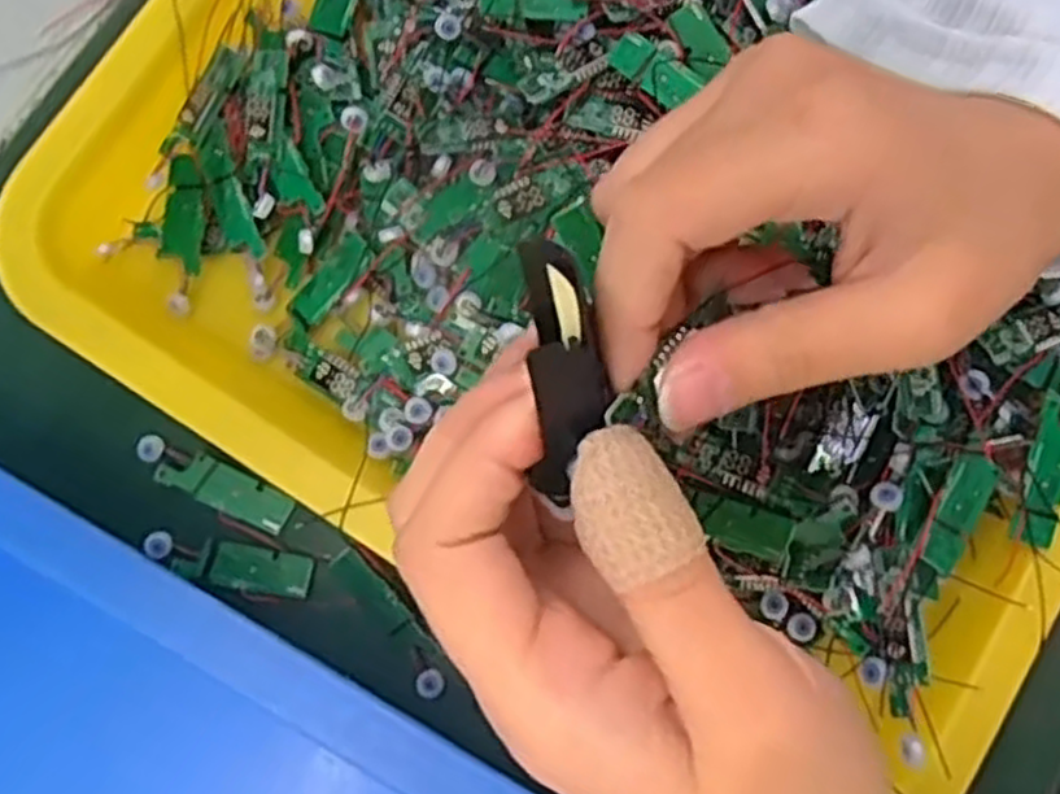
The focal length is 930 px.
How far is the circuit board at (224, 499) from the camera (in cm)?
29.4
